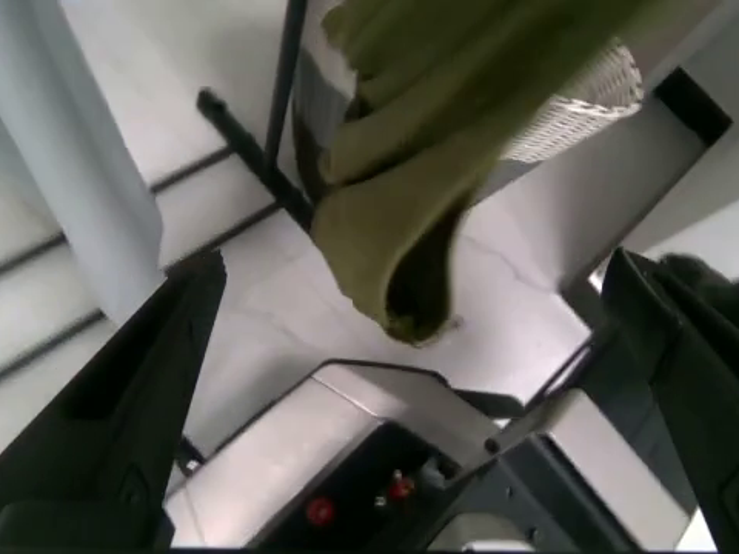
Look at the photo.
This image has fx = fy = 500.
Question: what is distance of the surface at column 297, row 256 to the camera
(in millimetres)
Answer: 913mm from the camera.

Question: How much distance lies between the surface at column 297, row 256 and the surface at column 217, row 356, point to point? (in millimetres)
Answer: They're about 225mm apart.

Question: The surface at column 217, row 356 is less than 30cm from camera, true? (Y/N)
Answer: N

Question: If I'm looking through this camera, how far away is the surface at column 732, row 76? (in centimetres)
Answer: The surface at column 732, row 76 sits about 128.1cm away.

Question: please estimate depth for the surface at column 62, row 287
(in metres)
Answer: The depth is 0.782m.

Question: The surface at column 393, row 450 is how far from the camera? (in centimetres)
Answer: It's 59.7cm away.

